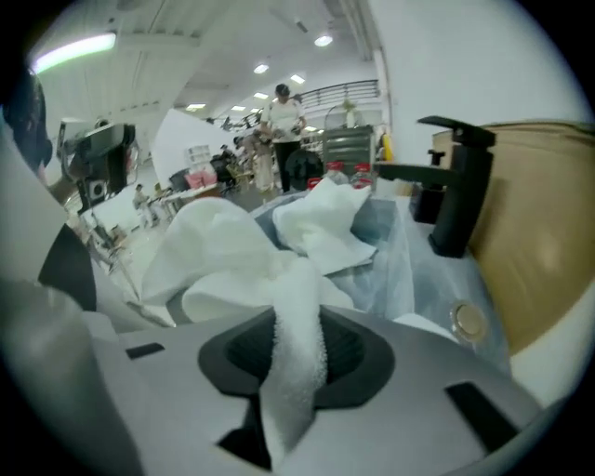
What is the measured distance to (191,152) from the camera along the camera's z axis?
3.985 metres

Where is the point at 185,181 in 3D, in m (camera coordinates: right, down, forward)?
(-3.019, -1.456, 3.101)

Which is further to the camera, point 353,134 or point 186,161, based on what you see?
point 186,161

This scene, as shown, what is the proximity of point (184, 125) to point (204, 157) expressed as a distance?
1.439 metres

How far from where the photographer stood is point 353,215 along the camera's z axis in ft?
1.189

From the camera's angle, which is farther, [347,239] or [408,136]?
[408,136]

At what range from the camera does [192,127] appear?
372.6 centimetres

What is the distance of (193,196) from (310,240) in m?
2.113

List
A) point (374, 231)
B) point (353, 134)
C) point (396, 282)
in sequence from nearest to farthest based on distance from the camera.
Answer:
point (396, 282)
point (374, 231)
point (353, 134)

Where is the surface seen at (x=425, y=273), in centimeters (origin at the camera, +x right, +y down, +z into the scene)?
(15.4, 4.6, 13.0)

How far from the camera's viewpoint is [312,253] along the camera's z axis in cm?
33.8

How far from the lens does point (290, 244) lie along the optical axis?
0.385 meters

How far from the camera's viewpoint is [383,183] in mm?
943

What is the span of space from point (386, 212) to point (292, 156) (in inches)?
56.49

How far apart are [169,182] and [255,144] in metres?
3.084

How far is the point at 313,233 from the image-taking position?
358 millimetres

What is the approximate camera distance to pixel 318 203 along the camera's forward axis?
14.27 inches
